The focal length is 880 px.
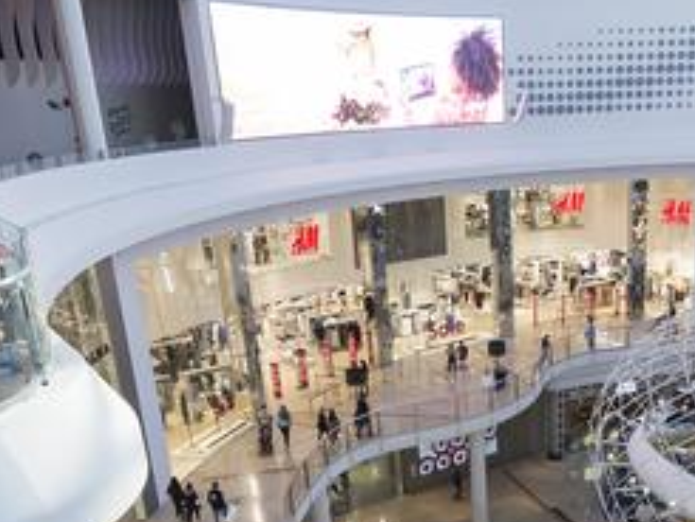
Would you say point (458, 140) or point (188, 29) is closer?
point (188, 29)

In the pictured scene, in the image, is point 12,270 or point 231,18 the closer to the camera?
point 12,270

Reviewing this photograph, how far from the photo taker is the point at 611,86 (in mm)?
26580

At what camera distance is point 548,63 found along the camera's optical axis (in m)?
26.5

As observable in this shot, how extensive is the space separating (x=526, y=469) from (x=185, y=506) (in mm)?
11049

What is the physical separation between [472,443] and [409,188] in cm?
696

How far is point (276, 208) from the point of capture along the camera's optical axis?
20630mm

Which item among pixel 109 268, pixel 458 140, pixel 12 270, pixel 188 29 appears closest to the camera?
pixel 12 270

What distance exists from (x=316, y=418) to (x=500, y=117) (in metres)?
10.9

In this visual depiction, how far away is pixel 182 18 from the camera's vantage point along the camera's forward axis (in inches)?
822

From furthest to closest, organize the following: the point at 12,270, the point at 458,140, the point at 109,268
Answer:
the point at 458,140, the point at 109,268, the point at 12,270

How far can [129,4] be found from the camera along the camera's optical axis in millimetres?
21518

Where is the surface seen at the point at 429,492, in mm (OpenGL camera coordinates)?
(2277, -6325, -23511)

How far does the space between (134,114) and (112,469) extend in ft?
58.7

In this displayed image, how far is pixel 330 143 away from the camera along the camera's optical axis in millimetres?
23950

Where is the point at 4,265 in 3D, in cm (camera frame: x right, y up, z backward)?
(-259, -7, -747)

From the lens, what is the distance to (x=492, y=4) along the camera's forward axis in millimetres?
25540

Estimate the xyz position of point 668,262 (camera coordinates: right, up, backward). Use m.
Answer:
(11.19, 0.00, -29.38)

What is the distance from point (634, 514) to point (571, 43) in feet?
47.0

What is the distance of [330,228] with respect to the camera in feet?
83.2

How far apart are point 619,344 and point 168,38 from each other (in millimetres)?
13958

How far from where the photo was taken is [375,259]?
81.8ft
